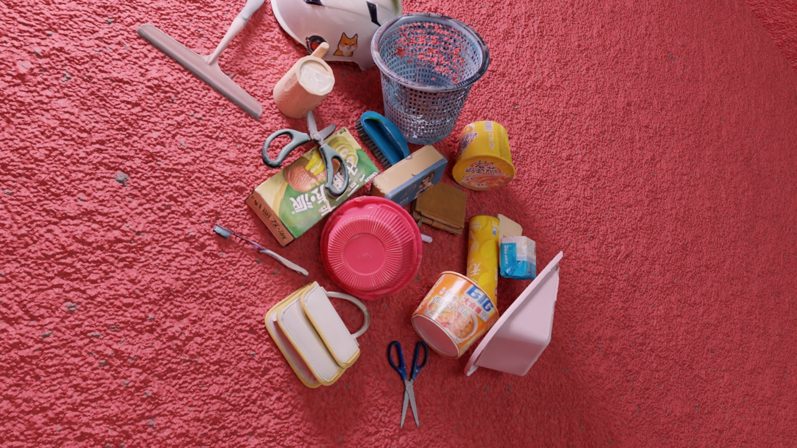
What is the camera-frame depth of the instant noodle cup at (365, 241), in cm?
102.3
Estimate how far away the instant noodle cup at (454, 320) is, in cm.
112.0
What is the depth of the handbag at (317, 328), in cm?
101.7
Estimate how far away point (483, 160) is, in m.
1.23
